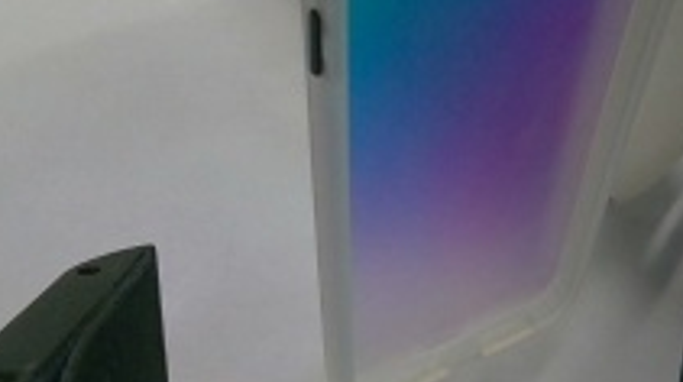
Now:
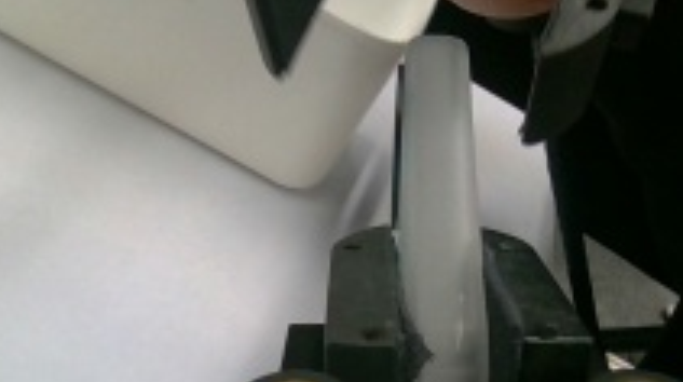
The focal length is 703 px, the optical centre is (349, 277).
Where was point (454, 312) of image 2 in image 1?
moved
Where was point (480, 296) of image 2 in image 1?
moved
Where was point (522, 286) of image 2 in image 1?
on the gripper
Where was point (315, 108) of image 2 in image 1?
[663, 108]
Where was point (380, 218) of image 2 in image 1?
out of view
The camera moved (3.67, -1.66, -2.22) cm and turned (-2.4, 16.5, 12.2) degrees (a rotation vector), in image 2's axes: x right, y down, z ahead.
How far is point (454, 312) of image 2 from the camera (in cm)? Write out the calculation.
Same point in image 1: it moved, so can't triangulate
Depth ≈ 8.9 cm
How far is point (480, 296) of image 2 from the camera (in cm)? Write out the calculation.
Same point in image 1: it moved, so can't triangulate
Depth ≈ 9.1 cm
